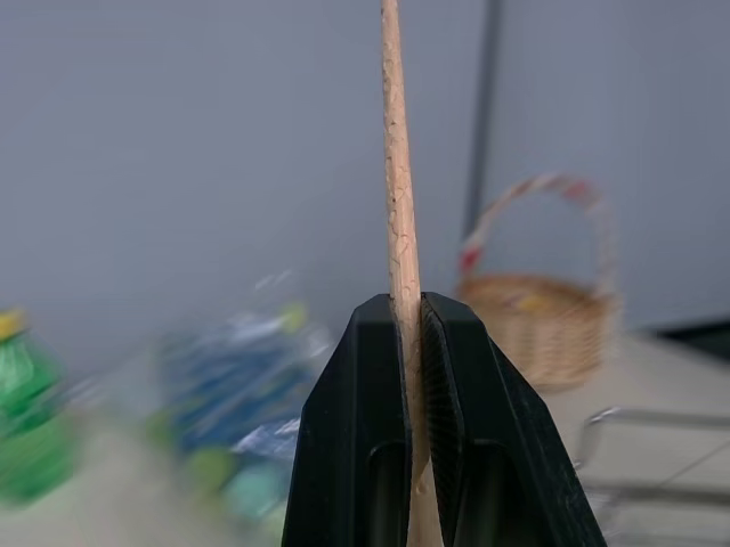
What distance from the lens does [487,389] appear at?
0.065m

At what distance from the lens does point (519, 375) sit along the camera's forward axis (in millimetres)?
70

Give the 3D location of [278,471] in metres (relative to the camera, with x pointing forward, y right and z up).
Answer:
(0.321, -0.061, -0.139)

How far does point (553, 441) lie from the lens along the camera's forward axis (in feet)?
0.202

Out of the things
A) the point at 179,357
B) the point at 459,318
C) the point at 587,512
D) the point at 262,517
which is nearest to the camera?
the point at 587,512

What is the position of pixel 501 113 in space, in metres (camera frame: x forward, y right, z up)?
(0.814, 0.248, 0.295)

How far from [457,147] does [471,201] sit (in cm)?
10.8

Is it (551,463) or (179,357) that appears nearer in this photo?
(551,463)

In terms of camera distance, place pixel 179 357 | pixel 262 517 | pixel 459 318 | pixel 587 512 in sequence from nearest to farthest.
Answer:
1. pixel 587 512
2. pixel 459 318
3. pixel 262 517
4. pixel 179 357

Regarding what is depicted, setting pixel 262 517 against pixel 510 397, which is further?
pixel 262 517

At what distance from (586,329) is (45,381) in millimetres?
536

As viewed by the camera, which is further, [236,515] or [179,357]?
[179,357]

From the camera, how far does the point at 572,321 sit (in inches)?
20.07

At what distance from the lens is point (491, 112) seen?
0.808 m

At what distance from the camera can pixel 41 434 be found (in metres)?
0.361

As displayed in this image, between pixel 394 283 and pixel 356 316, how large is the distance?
0.016m

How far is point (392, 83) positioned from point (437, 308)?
0.059 m

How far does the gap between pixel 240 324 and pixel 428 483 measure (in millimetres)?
407

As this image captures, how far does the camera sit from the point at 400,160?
98mm

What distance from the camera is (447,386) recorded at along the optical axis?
0.219 ft

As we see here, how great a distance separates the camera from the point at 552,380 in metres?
0.514

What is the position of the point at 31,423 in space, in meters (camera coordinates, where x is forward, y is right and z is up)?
(0.353, -0.262, -0.116)
